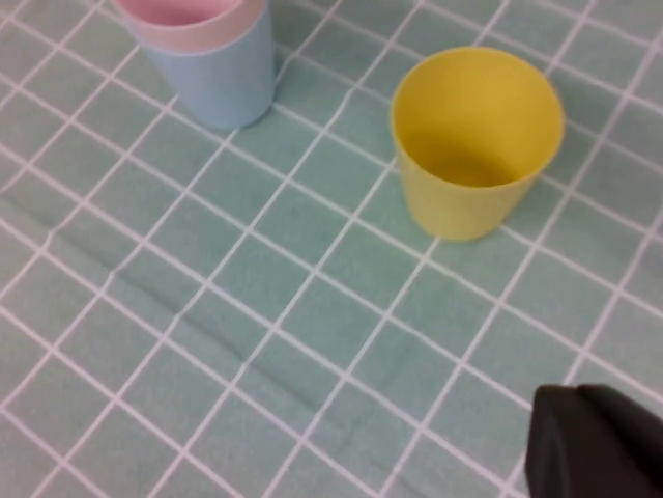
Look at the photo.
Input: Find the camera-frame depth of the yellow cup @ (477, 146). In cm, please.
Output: 35.0
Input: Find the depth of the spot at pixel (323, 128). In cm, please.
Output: 39.0
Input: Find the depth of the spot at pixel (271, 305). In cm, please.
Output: 35.2
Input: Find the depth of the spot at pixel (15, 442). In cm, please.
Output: 34.0
